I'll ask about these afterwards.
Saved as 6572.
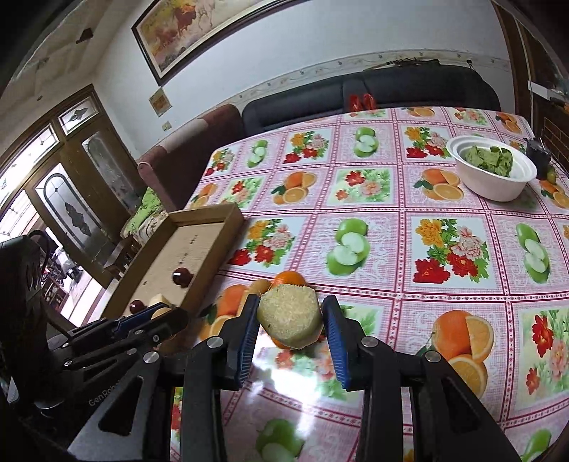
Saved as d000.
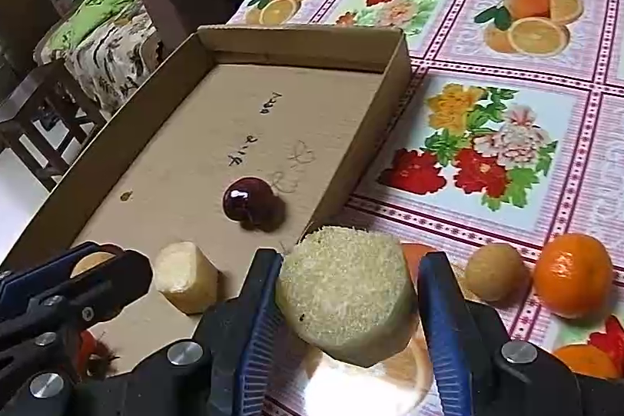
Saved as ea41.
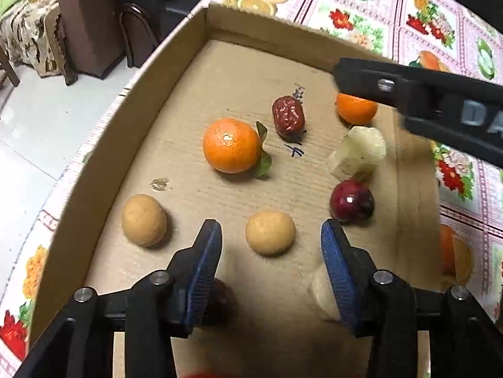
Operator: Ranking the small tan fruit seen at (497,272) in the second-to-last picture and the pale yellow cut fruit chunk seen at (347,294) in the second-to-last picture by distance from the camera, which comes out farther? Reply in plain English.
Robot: The small tan fruit is the farther one.
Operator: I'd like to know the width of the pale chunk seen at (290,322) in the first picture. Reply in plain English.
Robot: I'd estimate 0.031 metres.
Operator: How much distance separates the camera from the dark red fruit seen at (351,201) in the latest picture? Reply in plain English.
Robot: About 0.155 metres from the camera.
